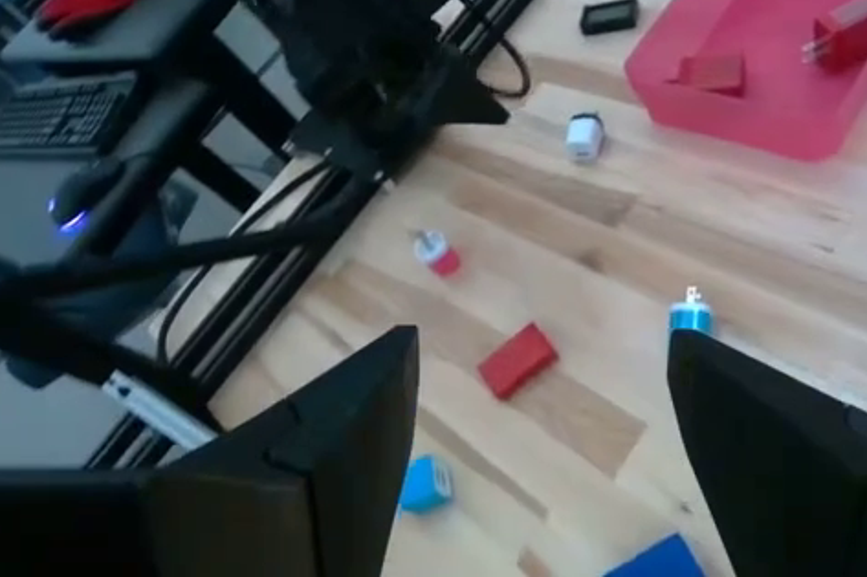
Query: How far forward of the tool tip is the red block seen at [523, 356], along the tool axis (millimetres)? Don't use digits.
Result: three hundred twenty-eight millimetres
Query: How far forward of the tool tip is the blue cube seen at [426, 493], along the tool axis (millimetres)? Don't use digits.
Result: two hundred fifty-five millimetres
Query: Which way is the blue cube seen at [426, 493] from the fingertips, left or right, and how far (millimetres)? Don't use digits.
Result: left: fifty-nine millimetres
Query: Before grasping, in my camera's picture, do I need to go up or down to point straight at the blue cube seen at [426, 493]?
Result: down
